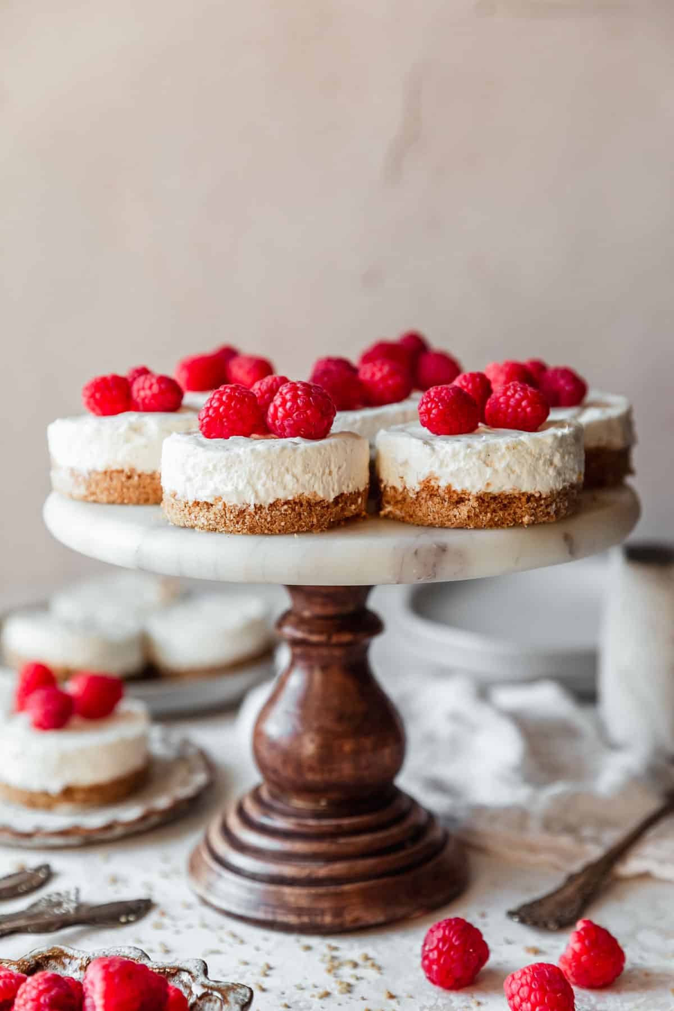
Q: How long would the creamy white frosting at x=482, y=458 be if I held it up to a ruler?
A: Probably 7.8 cm.
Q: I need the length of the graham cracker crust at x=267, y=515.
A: 7.5 cm end to end.
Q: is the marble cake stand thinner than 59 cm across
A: Yep
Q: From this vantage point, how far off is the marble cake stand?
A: It's roughly 74.4 cm from the lens.
